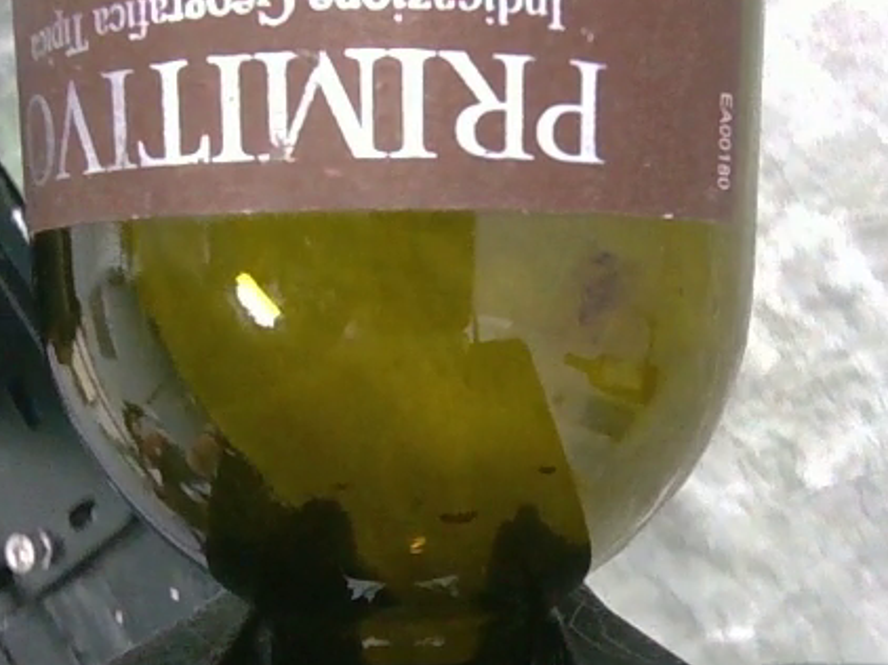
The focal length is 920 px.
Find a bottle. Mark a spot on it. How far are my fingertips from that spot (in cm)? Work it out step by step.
Where the fingertips would meet: pixel (422, 559), depth ≈ 14.9 cm
Bottle: pixel (394, 152), depth ≈ 7.5 cm
Forward = object depth − fingertip depth = 7.5 − 14.9 = -7.4 cm
Right of the fingertips ≈ 0.1 cm
Down from the fingertips ≈ -4.3 cm
Total distance = √(forward² + right² + down²) = √((-7.4)² + 0.1² + (-4.3)²) = 8.6 cm
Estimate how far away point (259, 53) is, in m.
0.074
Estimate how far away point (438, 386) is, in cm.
8.0
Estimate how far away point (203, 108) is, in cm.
7.6
